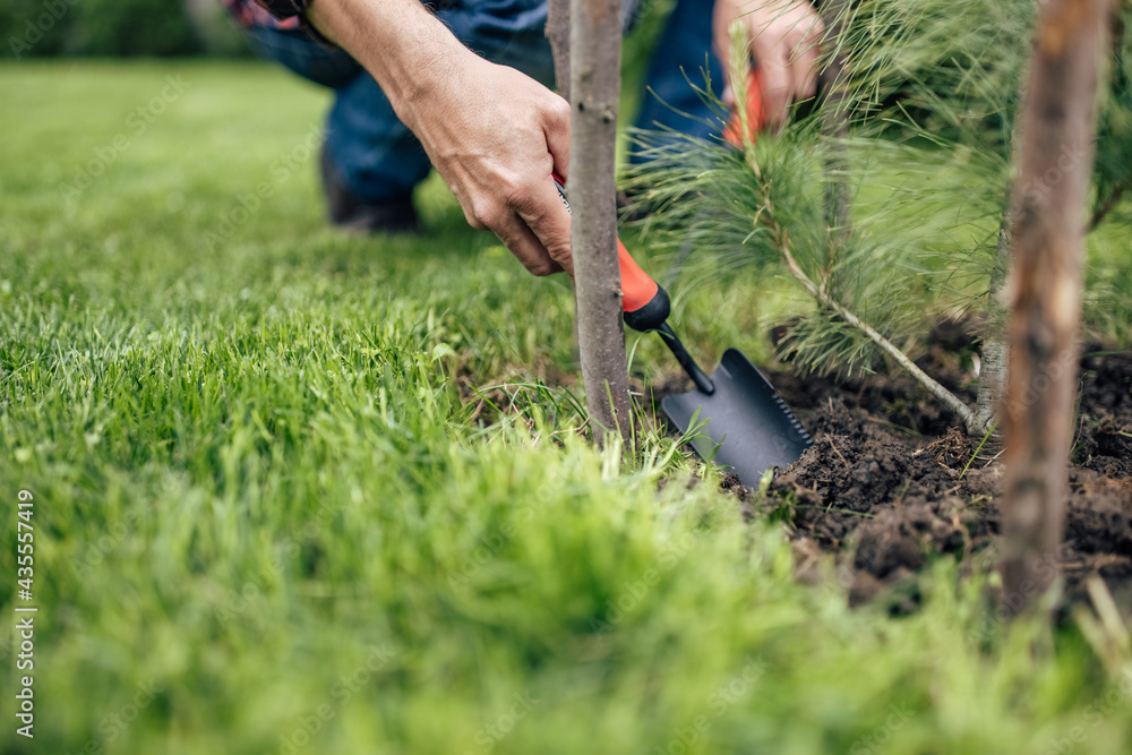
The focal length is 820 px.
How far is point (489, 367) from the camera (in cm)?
59.0
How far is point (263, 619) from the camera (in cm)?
31.3
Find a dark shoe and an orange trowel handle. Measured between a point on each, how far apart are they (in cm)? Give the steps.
Dark shoe: pixel (362, 207), depth ≈ 105.2 cm
Orange trowel handle: pixel (634, 286), depth ≈ 50.0 cm
Gap in the image plane ≈ 34.3 cm
Depth gap = 105.2 − 50.0 = 55.2 cm
Straight-line distance = √(gap in the image plane² + depth gap²) = √(34.3² + 55.2²) = 65.0 cm
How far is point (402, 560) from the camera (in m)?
0.332
